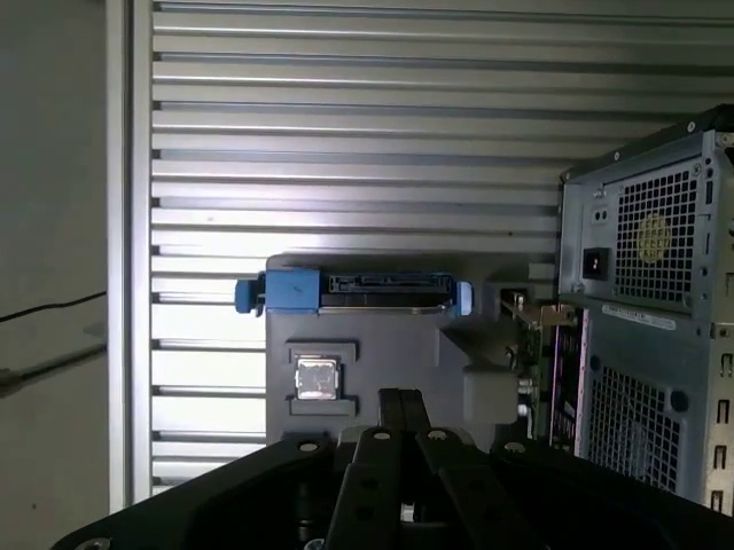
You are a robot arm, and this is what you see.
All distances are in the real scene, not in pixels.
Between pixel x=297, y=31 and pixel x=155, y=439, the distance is thirty-six centimetres.
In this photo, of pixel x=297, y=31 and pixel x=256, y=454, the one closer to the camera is pixel x=256, y=454.
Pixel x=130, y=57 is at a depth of thirty-seven centimetres.
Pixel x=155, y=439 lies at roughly thirty-nine centimetres from the camera.
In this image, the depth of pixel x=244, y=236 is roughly thirty-eight centimetres.
